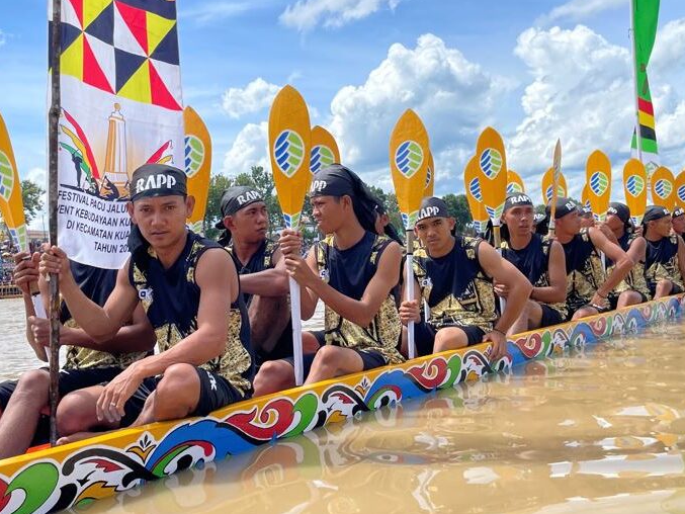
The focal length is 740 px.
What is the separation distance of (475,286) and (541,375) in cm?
74

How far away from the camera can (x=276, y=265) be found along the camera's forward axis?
436 cm

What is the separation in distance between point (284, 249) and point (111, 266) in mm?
878

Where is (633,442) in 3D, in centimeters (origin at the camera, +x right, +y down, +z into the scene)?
(121, 77, 303)

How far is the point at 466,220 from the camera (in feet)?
225

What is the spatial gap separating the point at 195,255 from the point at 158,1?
1.32 metres

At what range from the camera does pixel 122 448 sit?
278cm

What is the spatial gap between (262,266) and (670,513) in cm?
278

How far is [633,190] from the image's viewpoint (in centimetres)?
899

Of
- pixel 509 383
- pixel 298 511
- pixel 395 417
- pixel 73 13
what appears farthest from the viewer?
pixel 509 383

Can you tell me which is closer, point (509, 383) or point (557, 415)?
point (557, 415)

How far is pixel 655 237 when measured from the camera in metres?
8.45

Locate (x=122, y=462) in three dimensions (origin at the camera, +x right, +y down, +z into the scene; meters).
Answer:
(-0.81, 0.76, 2.78)

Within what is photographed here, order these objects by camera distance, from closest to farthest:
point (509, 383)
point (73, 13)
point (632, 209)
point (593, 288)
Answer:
point (73, 13) → point (509, 383) → point (593, 288) → point (632, 209)

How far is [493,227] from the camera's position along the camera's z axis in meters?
5.93

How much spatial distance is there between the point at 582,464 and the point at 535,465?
17 cm

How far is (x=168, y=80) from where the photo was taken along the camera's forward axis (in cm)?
367

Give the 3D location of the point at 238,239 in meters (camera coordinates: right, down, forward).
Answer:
(-0.63, -0.11, 4.55)

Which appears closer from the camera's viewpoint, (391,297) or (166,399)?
(166,399)

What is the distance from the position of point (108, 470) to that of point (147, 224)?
95 cm

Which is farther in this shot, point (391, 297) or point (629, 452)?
point (391, 297)

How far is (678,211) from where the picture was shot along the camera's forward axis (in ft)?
33.0

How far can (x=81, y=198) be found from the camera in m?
3.22
